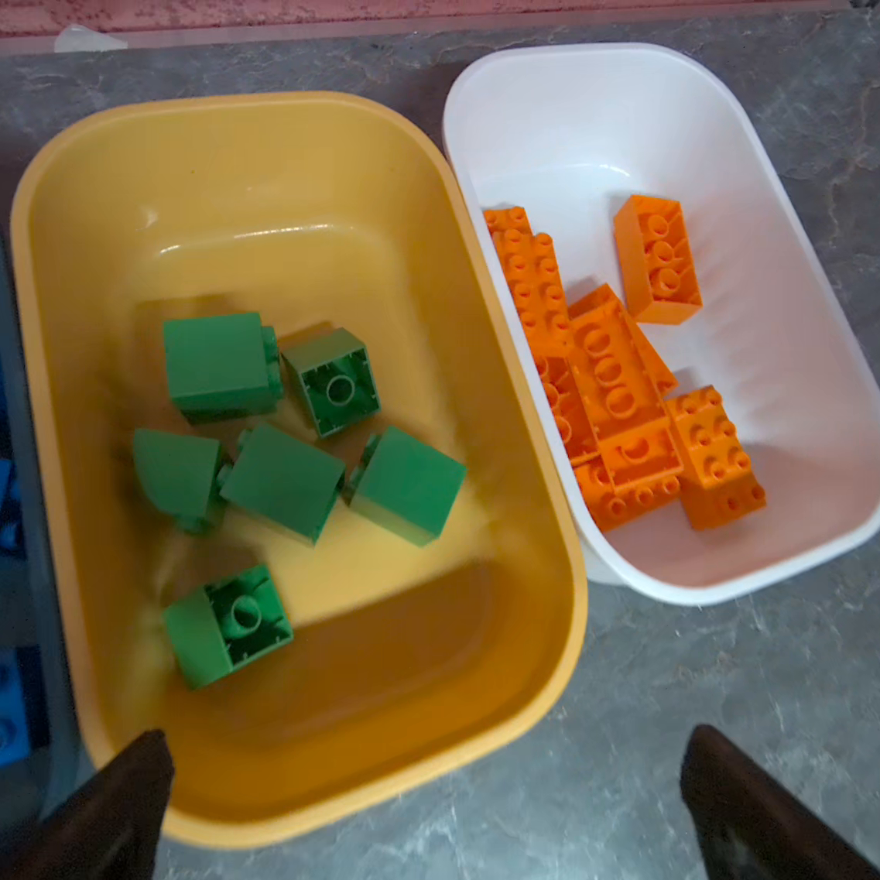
Imagine wiping the image blank with a sideways stroke beginning at the right border. Does the orange brick located at 661,288 vanish ahead of the centre point?
yes

Is the horizontal gap from the mustard yellow plastic tub located at 285,207 to the right edge bigger than half the image width?
yes

Which would use up more space in a suitcase: the mustard yellow plastic tub located at 285,207 or the orange brick located at 661,288?
the mustard yellow plastic tub

If this photo were rotated 90 degrees counterclockwise, would the green brick located at 409,478 be above or below the orange brick located at 661,288?
below

Ranked by vertical place in the image, with rank 1 nearest the top edge, which of the green brick located at 409,478 or the orange brick located at 661,288 has the lower-numbered rank?
the orange brick

